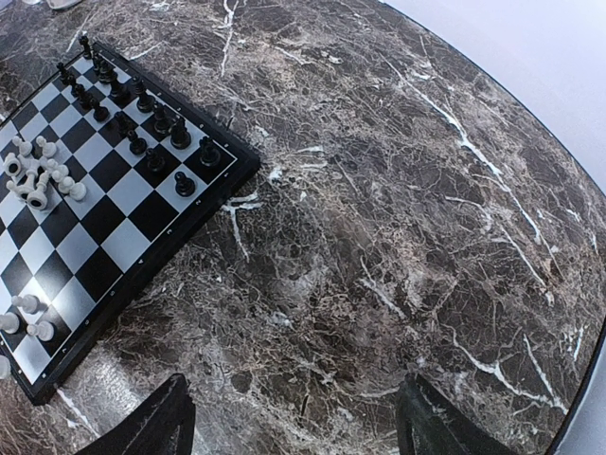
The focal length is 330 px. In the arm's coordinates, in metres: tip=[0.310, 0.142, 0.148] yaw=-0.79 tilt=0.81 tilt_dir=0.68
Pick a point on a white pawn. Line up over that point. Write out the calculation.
White pawn: at (43, 331)
Where the gripper would land: (276, 366)
Error right in the picture ≈ -0.184 m
Error up in the picture ≈ 0.009 m
Picture right, in the arm's axes = (cos(yaw), sin(yaw)) = (cos(-0.79), sin(-0.79)) = (0.704, -0.710)
Picture up, in the arm's axes = (-sin(yaw), cos(yaw)) = (0.710, 0.704)
Move = error right × picture right + error up × picture up = -0.184 × (0.704, -0.710) + 0.009 × (0.710, 0.704) = (-0.123, 0.137) m
New position = tip + move = (0.310, 0.142) + (-0.123, 0.137) = (0.187, 0.279) m
Length of the move = √((-0.123)² + 0.137²) = 0.184 m
Lined up before moving (within 0.02 m)? 0.184 ≥ 0.02, so no
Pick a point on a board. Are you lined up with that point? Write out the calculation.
Board: at (85, 255)
Where the gripper would land: (276, 366)
Error right in the picture ≈ -0.154 m
Error up in the picture ≈ 0.074 m
Picture right, in the arm's axes = (cos(yaw), sin(yaw)) = (cos(-0.79), sin(-0.79)) = (0.704, -0.710)
Picture up, in the arm's axes = (-sin(yaw), cos(yaw)) = (0.710, 0.704)
Move = error right × picture right + error up × picture up = -0.154 × (0.704, -0.710) + 0.074 × (0.710, 0.704) = (-0.056, 0.161) m
New position = tip + move = (0.310, 0.142) + (-0.056, 0.161) = (0.254, 0.303) m
Length of the move = √((-0.056)² + 0.161²) = 0.170 m
Lined up (within 0.02 m)? 0.170 ≥ 0.02, so no
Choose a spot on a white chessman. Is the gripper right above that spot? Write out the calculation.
White chessman: at (28, 302)
Where the gripper would land: (276, 366)
Error right in the picture ≈ -0.203 m
Error up in the picture ≈ 0.029 m
Picture right, in the arm's axes = (cos(yaw), sin(yaw)) = (cos(-0.79), sin(-0.79)) = (0.704, -0.710)
Picture up, in the arm's axes = (-sin(yaw), cos(yaw)) = (0.710, 0.704)
Move = error right × picture right + error up × picture up = -0.203 × (0.704, -0.710) + 0.029 × (0.710, 0.704) = (-0.122, 0.165) m
New position = tip + move = (0.310, 0.142) + (-0.122, 0.165) = (0.188, 0.307) m
Length of the move = √((-0.122)² + 0.165²) = 0.205 m
Lined up (within 0.02 m)? 0.205 ≥ 0.02, so no
